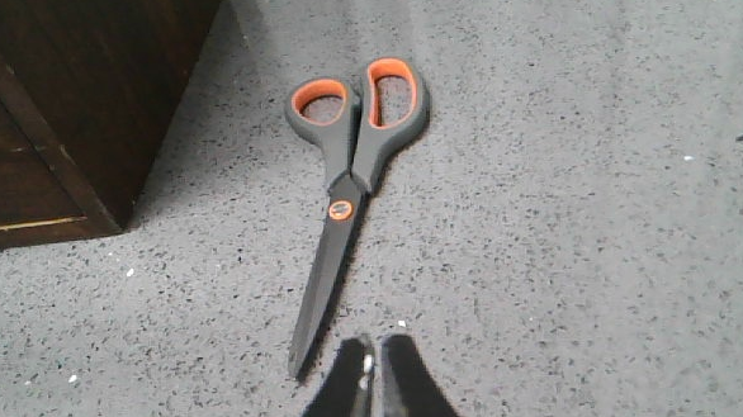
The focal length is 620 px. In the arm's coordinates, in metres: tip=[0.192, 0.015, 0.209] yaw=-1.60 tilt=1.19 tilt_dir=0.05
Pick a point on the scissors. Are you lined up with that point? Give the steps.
Scissors: at (355, 142)
Where the gripper would land if lowered straight down: below the picture
Gap right in the picture ~ -0.025 m
Gap up in the picture ~ 0.191 m
Picture right, in the arm's axes = (cos(yaw), sin(yaw)) = (cos(-1.60), sin(-1.60)) = (-0.029, -1.000)
Picture up, in the arm's axes = (-sin(yaw), cos(yaw)) = (1.000, -0.029)
Move = gap right * picture right + gap up * picture up = -0.025 * (-0.029, -1.000) + 0.191 * (1.000, -0.029) = (0.192, 0.019) m
Goal = tip + move = (0.192, 0.015) + (0.192, 0.019) = (0.384, 0.034) m
Distance to move = sqrt(0.192**2 + 0.019**2) = 0.193 m
Lined up (within 0.02 m)? 0.193 >= 0.02, so no
